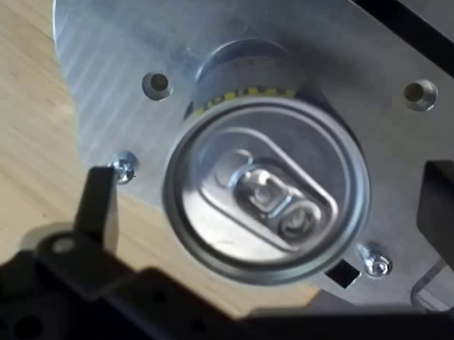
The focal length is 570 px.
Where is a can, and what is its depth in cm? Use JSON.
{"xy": [265, 172], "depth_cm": 19.0}
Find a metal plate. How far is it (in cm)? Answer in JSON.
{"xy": [154, 4], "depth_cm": 26.3}
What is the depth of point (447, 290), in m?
0.277
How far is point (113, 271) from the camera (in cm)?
10.7
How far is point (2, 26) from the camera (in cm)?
30.4
